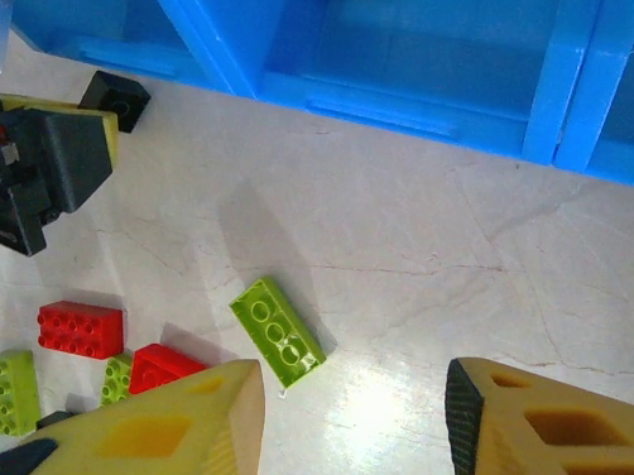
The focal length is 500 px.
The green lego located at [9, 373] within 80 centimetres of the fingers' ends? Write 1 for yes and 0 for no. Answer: 1
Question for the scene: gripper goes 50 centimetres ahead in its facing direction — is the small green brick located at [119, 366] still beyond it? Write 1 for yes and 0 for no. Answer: 0
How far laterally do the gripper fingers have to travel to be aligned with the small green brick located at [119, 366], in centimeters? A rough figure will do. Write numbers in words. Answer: Left by seventeen centimetres.
